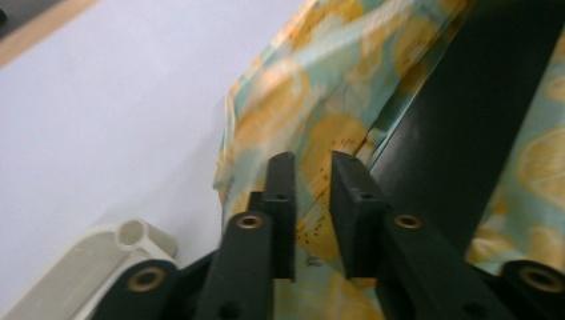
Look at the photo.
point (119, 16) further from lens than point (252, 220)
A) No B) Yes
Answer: B
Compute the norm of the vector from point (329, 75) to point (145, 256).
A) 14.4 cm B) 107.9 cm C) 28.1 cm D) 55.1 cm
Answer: A
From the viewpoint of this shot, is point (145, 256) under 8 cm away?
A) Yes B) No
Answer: B
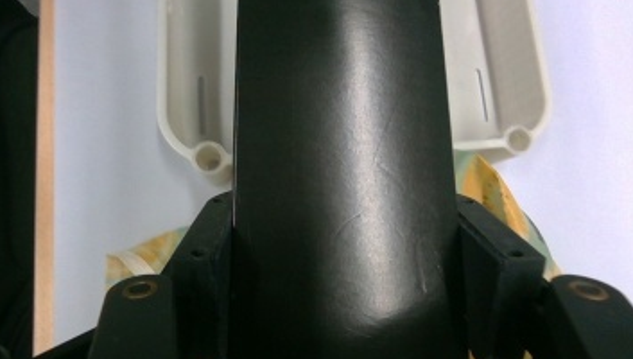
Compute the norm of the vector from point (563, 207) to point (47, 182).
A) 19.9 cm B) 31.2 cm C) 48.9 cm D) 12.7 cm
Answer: B
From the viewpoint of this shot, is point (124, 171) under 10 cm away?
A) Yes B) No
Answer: B
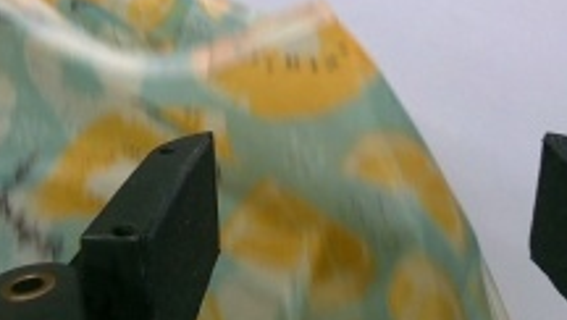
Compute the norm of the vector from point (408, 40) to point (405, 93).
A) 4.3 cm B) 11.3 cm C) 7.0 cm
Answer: A
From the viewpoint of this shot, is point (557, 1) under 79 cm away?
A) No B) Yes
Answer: B
